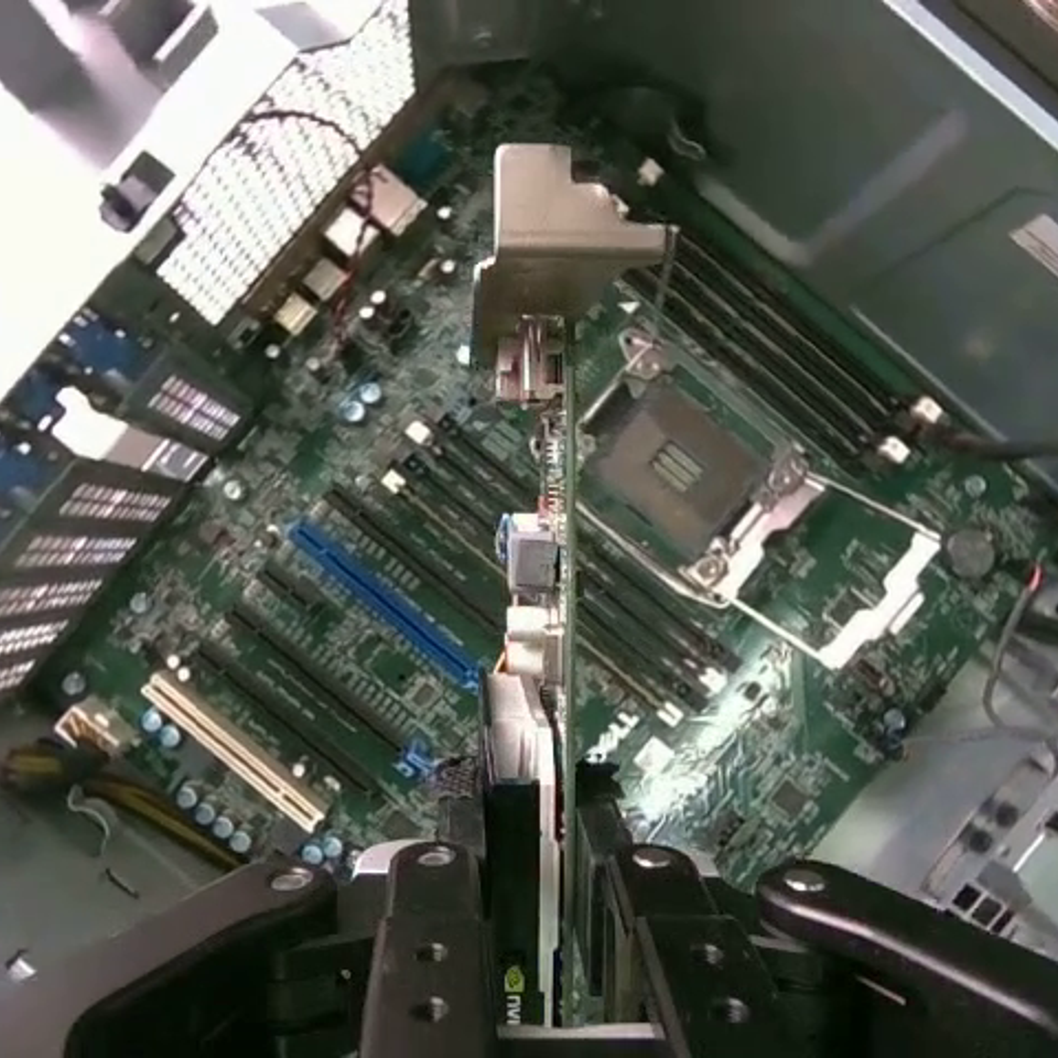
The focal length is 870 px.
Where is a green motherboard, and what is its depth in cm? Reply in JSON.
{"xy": [325, 589], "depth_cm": 34.7}
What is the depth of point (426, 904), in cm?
9.5
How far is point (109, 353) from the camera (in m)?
0.230
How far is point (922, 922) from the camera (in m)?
0.092
